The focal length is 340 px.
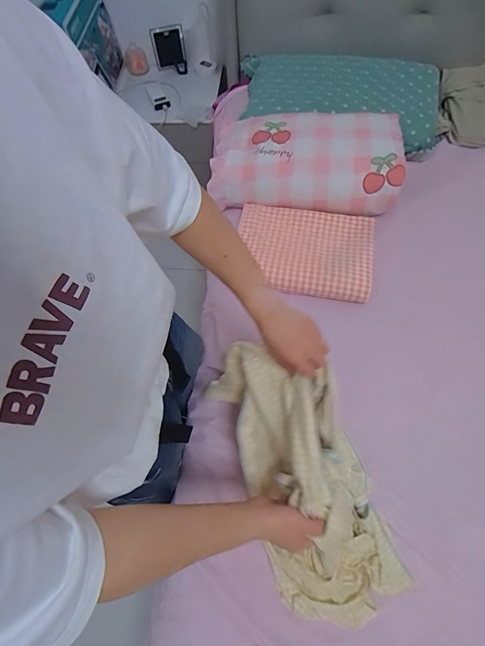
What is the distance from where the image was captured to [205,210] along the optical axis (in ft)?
1.337

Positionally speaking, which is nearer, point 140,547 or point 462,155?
point 140,547

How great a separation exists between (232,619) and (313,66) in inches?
55.44

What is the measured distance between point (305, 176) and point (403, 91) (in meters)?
0.498

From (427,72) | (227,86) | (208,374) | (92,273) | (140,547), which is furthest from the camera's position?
(227,86)

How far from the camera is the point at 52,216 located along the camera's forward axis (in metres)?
0.220

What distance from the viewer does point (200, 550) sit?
0.370 metres

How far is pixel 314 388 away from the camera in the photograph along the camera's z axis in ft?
1.752

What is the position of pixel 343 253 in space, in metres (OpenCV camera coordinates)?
(0.254, -0.175, 0.850)

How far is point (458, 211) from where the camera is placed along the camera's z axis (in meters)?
1.079

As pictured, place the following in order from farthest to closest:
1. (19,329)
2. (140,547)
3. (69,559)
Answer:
(140,547) → (69,559) → (19,329)

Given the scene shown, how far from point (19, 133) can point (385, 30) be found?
1.330 metres

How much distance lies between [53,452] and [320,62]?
1.263 metres

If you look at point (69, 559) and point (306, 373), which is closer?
point (69, 559)

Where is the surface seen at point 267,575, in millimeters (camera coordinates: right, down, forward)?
(44, 457, 608)

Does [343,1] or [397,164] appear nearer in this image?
[397,164]

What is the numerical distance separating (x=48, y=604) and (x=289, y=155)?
36.52 inches

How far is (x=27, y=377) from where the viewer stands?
0.721 feet

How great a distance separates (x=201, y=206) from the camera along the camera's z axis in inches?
15.85

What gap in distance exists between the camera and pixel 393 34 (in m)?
1.070

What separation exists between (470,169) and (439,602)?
3.801 feet

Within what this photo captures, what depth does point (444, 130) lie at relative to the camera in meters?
1.059

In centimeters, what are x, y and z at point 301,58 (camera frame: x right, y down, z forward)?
(18.6, -84.0, 106.9)
